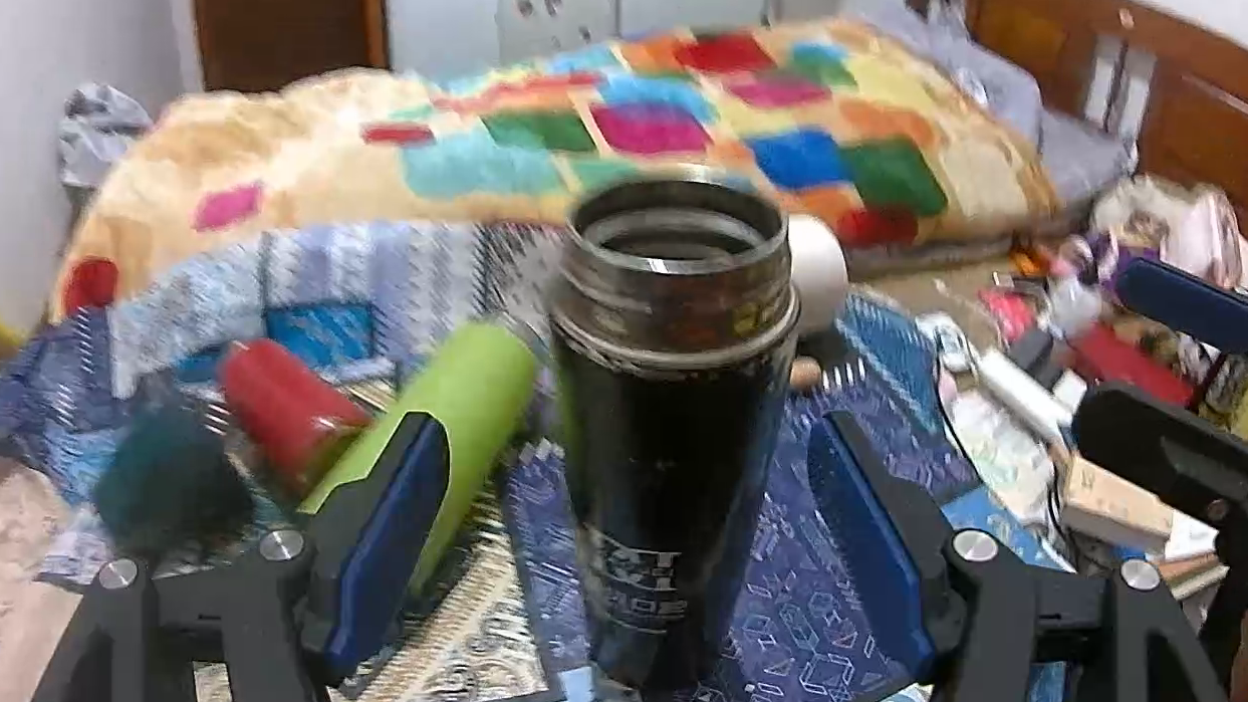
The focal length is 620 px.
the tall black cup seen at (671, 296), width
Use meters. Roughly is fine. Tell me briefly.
The estimated width of the tall black cup seen at (671, 296) is 0.05 m.
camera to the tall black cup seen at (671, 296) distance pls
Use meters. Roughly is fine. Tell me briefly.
Along the camera's viewing axis, the tall black cup seen at (671, 296) is 0.13 m out.
